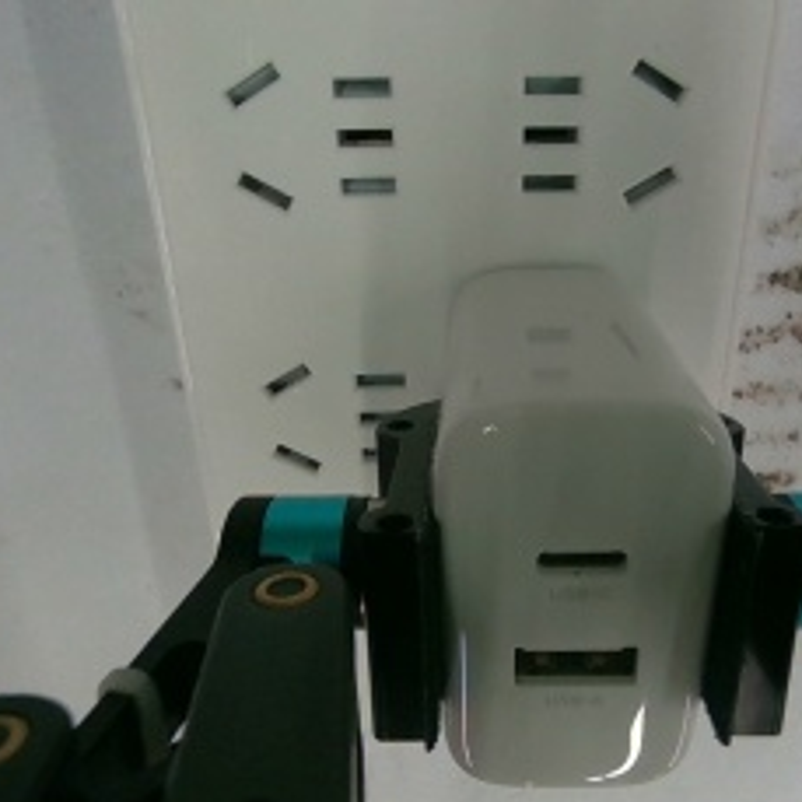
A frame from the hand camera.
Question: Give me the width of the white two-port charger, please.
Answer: 28 millimeters

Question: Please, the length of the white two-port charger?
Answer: 68 millimeters

